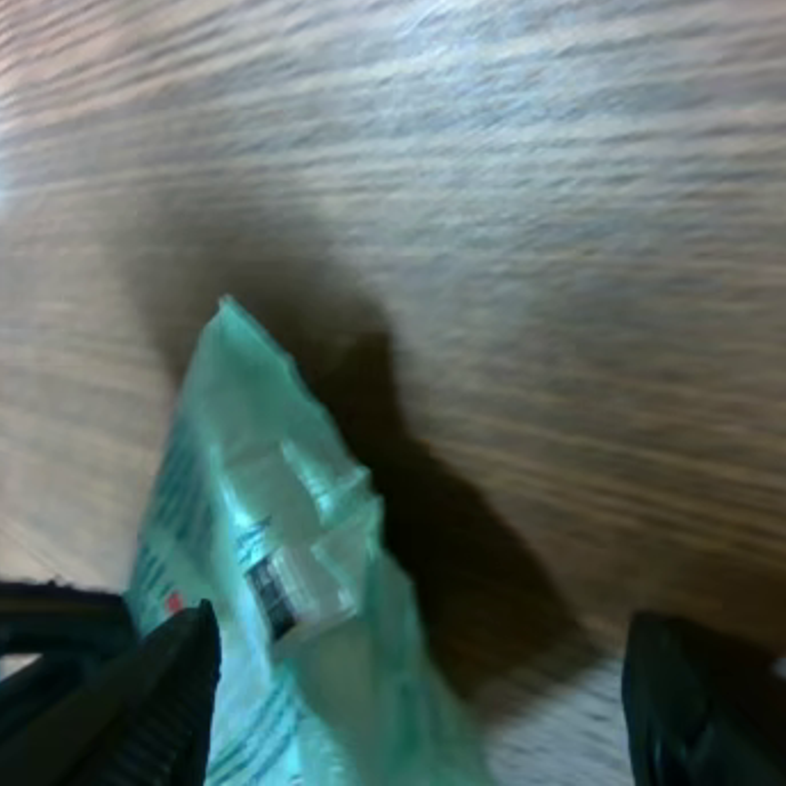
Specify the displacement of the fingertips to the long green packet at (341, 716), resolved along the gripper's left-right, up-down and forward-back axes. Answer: 1.0 cm left, then 0.8 cm down, then 0.5 cm back
